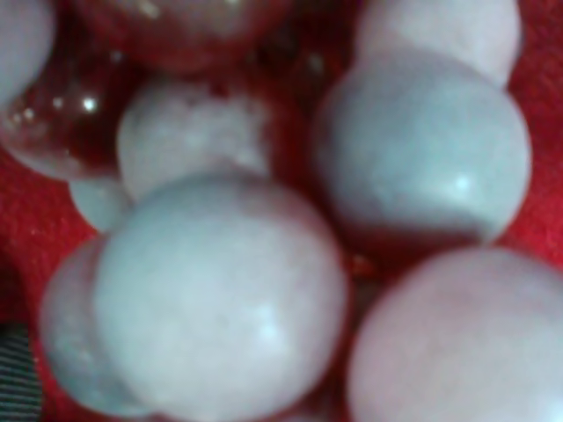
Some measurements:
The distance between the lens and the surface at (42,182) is 108 mm.
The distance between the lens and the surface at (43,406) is 140 mm.
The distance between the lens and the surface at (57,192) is 110 mm.
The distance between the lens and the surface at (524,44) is 101 mm.
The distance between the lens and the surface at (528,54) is 102 mm.
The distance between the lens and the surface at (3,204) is 110 mm.
